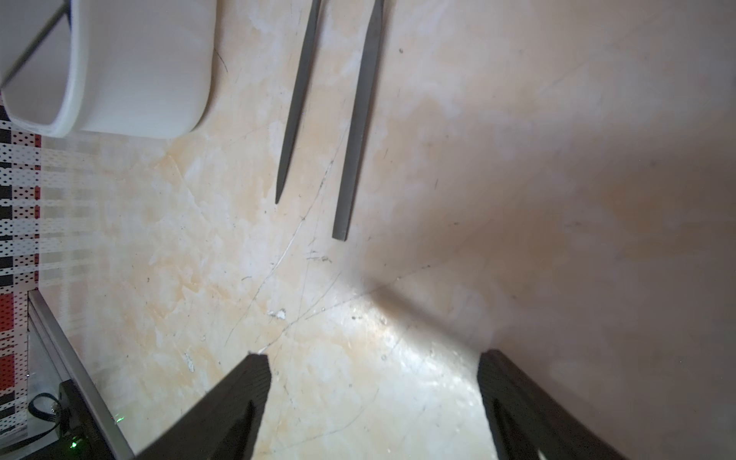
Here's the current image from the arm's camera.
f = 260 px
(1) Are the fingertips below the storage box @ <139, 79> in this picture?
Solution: Yes.
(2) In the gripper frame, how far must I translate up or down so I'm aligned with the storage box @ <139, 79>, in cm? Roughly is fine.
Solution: It's 9 cm up in the gripper's frame.
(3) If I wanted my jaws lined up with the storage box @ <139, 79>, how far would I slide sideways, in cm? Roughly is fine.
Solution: 12 cm to the left, more or less.
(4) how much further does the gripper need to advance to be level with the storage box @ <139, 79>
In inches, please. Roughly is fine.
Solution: Roughly 3 in ahead of the tips.
